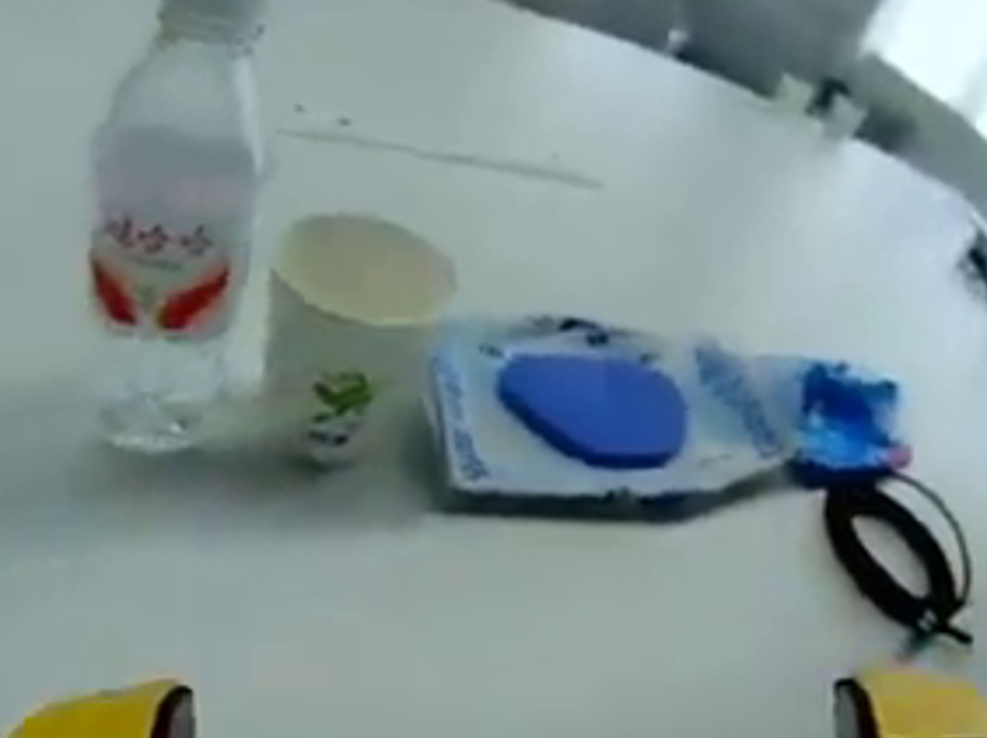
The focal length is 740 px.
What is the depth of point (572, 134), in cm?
69.4
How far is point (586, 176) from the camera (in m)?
0.62
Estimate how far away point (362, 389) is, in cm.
25.8
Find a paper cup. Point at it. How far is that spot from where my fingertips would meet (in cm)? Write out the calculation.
Where the fingertips would meet: pixel (474, 660), depth ≈ 12.4 cm
Paper cup: pixel (358, 285), depth ≈ 27.8 cm
Ahead = object depth - fingertip depth = 27.8 - 12.4 = 15.4 cm
Right of the fingertips ≈ -4.7 cm
Down from the fingertips ≈ -8.4 cm
Distance = √(ahead² + right² + down²) = √(15.4² + (-4.7)² + (-8.4)²) = 18.2 cm
